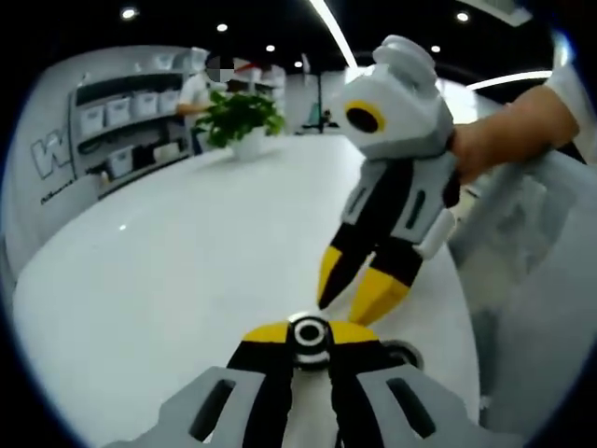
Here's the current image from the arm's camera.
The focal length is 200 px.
Please tell me the depth of the point at (326, 330) as seen from the camera. (in cm) Reply in plain English.
It's about 11.8 cm away.

Please tell me the depth of the point at (176, 145) as seen from the camera. (in cm) Reply in plain English.
It's about 195.3 cm away.

Please tell me the depth of the point at (247, 206) as seen from the camera. (in cm) Reply in plain English.
It's about 33.5 cm away.

Please tell me the depth of the point at (367, 320) as seen from the camera. (in cm) Reply in plain English.
It's about 11.0 cm away.

Please tell me the depth of the point at (144, 301) as seen from the camera. (in cm) Reply in plain English.
It's about 15.0 cm away.

Please tell me the depth of the point at (139, 267) as seen from the camera. (in cm) Reply in plain English.
It's about 19.4 cm away.

Where along the depth axis is the point at (303, 102), counting from the camera (cm)? Reply in plain English.
It's about 423.1 cm away.

The point at (367, 320) from the point at (176, 145), distance (cm)? Reply in plain English.
Just about 272.6 cm.

